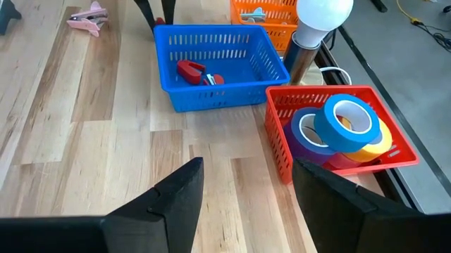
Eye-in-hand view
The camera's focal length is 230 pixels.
Prompt: Estimate the sideways and vertical offset of the blue basket located at (232,48) from the gripper's line of sight. Tell me briefly.
Response: I'd say 7 mm to the left and 45 mm up.

Prompt: Gripper tips nearest to the blue tape roll located at (345,140) or the yellow roll located at (379,146)? Tell me briefly.
Response: It's the blue tape roll.

Prompt: Are my fingertips within 100 mm of the red basket located at (289,98)? Return a boolean.
Response: false

Prompt: How much distance separates the camera from the blue basket located at (232,48)? Tell me briefly.
Response: 344 mm.

